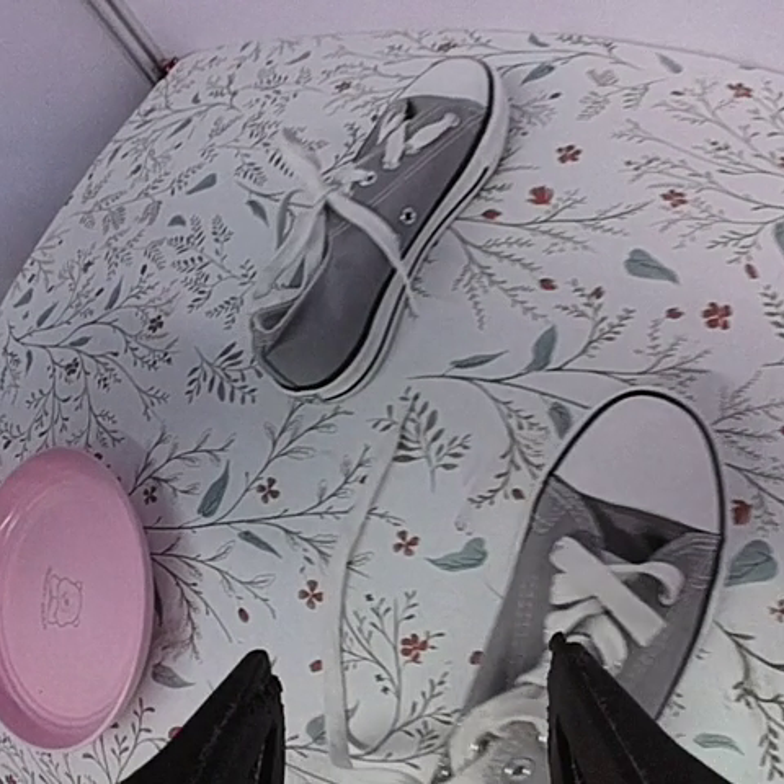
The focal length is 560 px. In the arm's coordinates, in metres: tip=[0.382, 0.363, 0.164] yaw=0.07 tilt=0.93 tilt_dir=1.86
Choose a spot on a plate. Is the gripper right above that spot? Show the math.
Plate: pixel (57, 579)
Spot straight below the gripper: (500, 653)
Gap right in the image ≈ -0.289 m
Gap up in the image ≈ 0.032 m
Image right, in the arm's axes = (cos(yaw), sin(yaw)) = (cos(0.07), sin(0.07)) = (0.998, 0.070)
Image up, in the arm's axes = (-sin(yaw), cos(yaw)) = (-0.070, 0.998)
Move = gap right × image right + gap up × image up = -0.289 × (0.998, 0.070) + 0.032 × (-0.070, 0.998) = (-0.291, 0.012) m
New position = tip + move = (0.382, 0.363) + (-0.291, 0.012) = (0.091, 0.375) m
Distance to move = √((-0.291)² + 0.012²) = 0.291 m
Lined up (within 0.02 m)? 0.291 ≥ 0.02, so no
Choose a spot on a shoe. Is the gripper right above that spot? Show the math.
Shoe: pixel (334, 289)
Spot straight below the gripper: (500, 653)
Gap right in the image ≈ -0.064 m
Gap up in the image ≈ 0.164 m
Image right, in the arm's axes = (cos(yaw), sin(yaw)) = (cos(0.07), sin(0.07)) = (0.998, 0.070)
Image up, in the arm's axes = (-sin(yaw), cos(yaw)) = (-0.070, 0.998)
Move = gap right × image right + gap up × image up = -0.064 × (0.998, 0.070) + 0.164 × (-0.070, 0.998) = (-0.075, 0.159) m
New position = tip + move = (0.382, 0.363) + (-0.075, 0.159) = (0.307, 0.522) m
Distance to move = √((-0.075)² + 0.159²) = 0.176 m
Lined up (within 0.02 m)? 0.176 ≥ 0.02, so no
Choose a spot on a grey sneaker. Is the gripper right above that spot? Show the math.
Grey sneaker: pixel (618, 567)
Spot straight below the gripper: (500, 653)
Gap right in the image ≈ 0.044 m
Gap up in the image ≈ 0.026 m
Image right, in the arm's axes = (cos(yaw), sin(yaw)) = (cos(0.07), sin(0.07)) = (0.998, 0.070)
Image up, in the arm's axes = (-sin(yaw), cos(yaw)) = (-0.070, 0.998)
Move = gap right × image right + gap up × image up = 0.044 × (0.998, 0.070) + 0.026 × (-0.070, 0.998) = (0.042, 0.029) m
New position = tip + move = (0.382, 0.363) + (0.042, 0.029) = (0.424, 0.392) m
Distance to move = √(0.042² + 0.029²) = 0.051 m
Lined up (within 0.02 m)? 0.051 ≥ 0.02, so no
